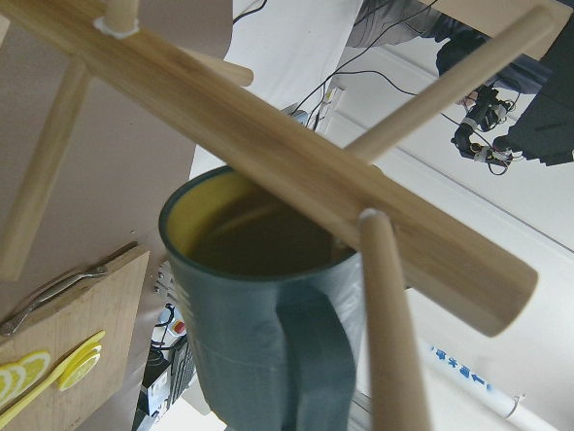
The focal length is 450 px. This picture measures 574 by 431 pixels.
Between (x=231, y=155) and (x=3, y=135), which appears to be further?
(x=3, y=135)

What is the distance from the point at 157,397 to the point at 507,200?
6.122 feet

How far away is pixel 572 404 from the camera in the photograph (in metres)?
2.433

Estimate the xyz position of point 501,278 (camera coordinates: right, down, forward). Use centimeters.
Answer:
(5.8, 1.7, 12.1)

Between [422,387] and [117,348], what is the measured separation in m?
0.628

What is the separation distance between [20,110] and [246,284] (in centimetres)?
25.9

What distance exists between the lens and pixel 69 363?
52.0 cm

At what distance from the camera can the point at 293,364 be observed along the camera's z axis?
13.1 cm

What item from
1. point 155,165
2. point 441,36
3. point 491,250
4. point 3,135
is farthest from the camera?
point 441,36

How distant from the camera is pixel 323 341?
125 millimetres

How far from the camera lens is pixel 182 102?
146mm

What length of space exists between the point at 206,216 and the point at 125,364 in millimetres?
610

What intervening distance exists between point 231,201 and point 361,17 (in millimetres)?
1094

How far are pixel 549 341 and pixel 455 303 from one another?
8.900ft

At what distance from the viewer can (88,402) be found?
656mm

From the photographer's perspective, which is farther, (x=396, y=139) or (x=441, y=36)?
(x=441, y=36)

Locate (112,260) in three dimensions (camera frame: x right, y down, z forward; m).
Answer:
(-0.198, 0.051, 0.515)

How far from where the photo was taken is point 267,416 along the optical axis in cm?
15.8

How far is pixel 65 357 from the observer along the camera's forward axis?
51.5 cm

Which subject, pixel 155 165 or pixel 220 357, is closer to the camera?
pixel 220 357

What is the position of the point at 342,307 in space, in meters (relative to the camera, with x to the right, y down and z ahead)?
(0.018, 0.029, 0.143)

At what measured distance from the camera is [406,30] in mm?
1249

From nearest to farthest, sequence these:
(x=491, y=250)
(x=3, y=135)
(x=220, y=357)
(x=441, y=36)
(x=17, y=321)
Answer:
1. (x=491, y=250)
2. (x=220, y=357)
3. (x=3, y=135)
4. (x=17, y=321)
5. (x=441, y=36)
